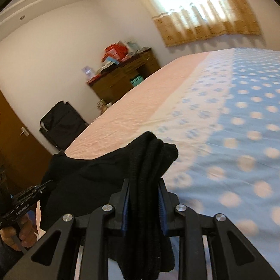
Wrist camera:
(1) How far are the black bag at <61, 122> and the spot at pixel <247, 120> from each other? (in metres)
Solution: ~1.956 metres
(2) Of the spot at pixel <165, 72> and the spot at pixel <247, 120>, which is a longer way from the camera?
Solution: The spot at pixel <165, 72>
(3) distance from camera to the spot at pixel <99, 42>? (in metres)
Solution: ~1.835 metres
(4) Give me the range from the camera to the black bag at <61, 122>. (in metres)
Solution: ~1.621 metres
(5) what is distance of the spot at pixel <109, 76> to the camera
(in metres)
Solution: ~1.587 metres
(6) Pick the nearer of the spot at pixel <247, 161> and the spot at pixel <161, 187>.
Solution: The spot at pixel <161, 187>
